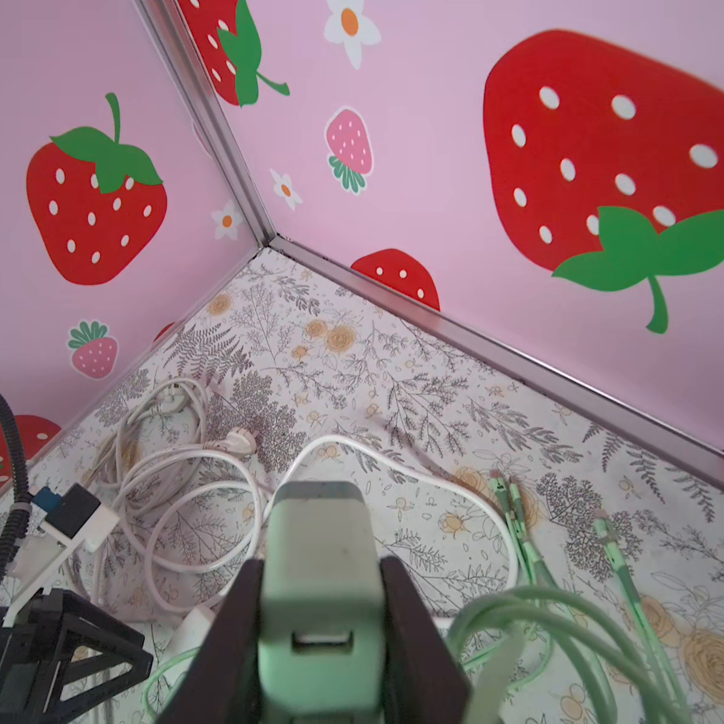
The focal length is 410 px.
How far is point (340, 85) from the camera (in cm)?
38.9
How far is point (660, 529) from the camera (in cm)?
32.1
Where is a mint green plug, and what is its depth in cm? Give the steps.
Location: (324, 599)
Opposite edges: (261, 602), (384, 602)
Size in pixels = 384 - 261 = 123 px
Real size ≈ 2.3 cm
Distance from the camera = focal length × real size / size in pixels = 410 × 2.3 / 123 = 7.7 cm
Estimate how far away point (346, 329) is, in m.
0.527
